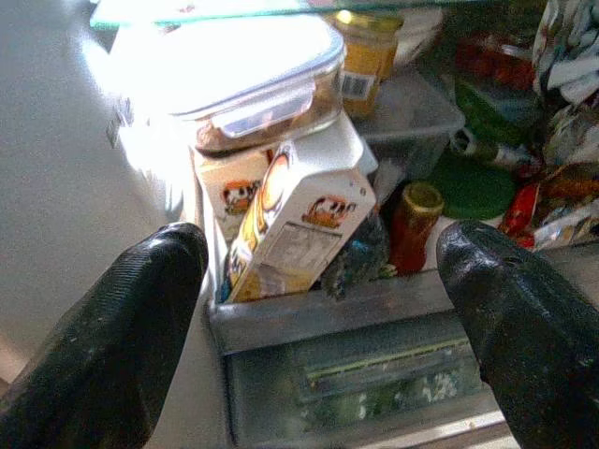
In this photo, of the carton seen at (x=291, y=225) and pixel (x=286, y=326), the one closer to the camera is the carton seen at (x=291, y=225).
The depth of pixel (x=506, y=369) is 0.07 m.
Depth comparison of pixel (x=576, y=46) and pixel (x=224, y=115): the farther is pixel (x=576, y=46).
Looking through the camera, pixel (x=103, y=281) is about 0.07 m away.
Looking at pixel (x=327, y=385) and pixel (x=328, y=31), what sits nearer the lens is pixel (x=328, y=31).
